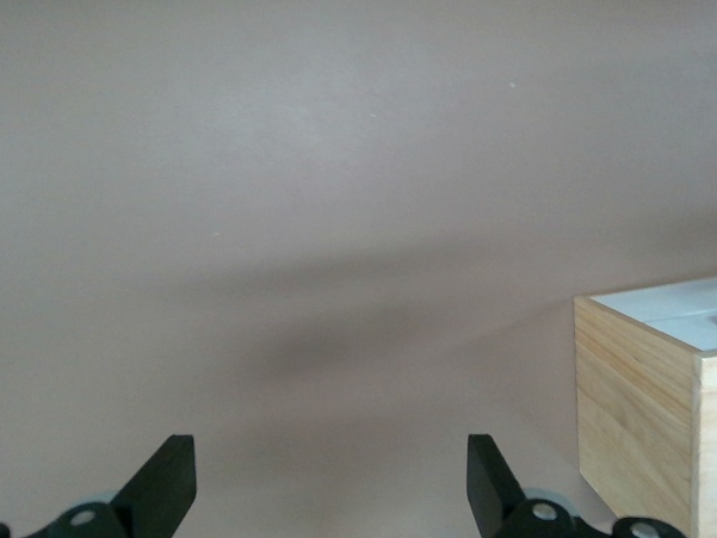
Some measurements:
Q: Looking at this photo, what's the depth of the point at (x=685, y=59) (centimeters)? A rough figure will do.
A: 53 cm.
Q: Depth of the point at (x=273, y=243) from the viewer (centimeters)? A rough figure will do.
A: 54 cm.
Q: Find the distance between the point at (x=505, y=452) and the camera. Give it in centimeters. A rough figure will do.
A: 62 cm.
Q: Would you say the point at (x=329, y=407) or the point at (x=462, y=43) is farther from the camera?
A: The point at (x=329, y=407).
